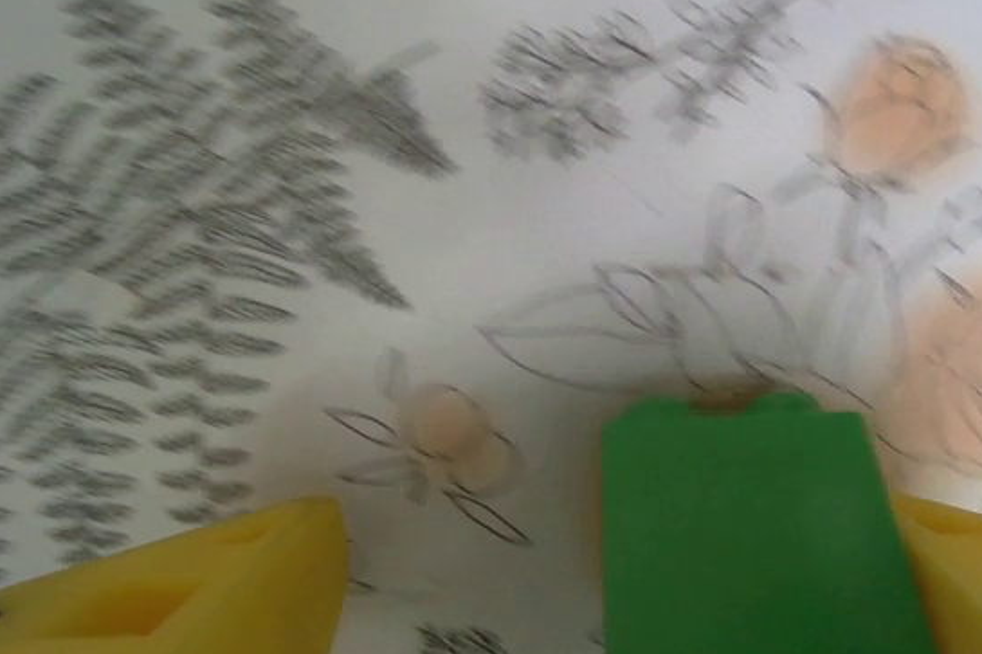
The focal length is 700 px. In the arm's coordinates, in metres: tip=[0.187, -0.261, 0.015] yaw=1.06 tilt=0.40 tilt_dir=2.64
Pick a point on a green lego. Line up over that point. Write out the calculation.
Green lego: at (759, 579)
Going straight down, the gripper lands at: (592, 526)
Gap right in the image ≈ 0.018 m
Gap up in the image ≈ 0.002 m
Image right, in the arm's axes = (cos(yaw), sin(yaw)) = (cos(1.06), sin(1.06)) = (0.489, 0.872)
Image up, in the arm's axes = (-sin(yaw), cos(yaw)) = (-0.872, 0.489)
Move = gap right * image right + gap up * image up = 0.018 * (0.489, 0.872) + 0.002 * (-0.872, 0.489) = (0.007, 0.017) m
Target = tip + move = (0.187, -0.261) + (0.007, 0.017) = (0.194, -0.244) m
Length of the move = sqrt(0.007^2 + 0.017^2) = 0.018 m
Lined up already (within 0.02 m)? 0.018 < 0.02, so yes
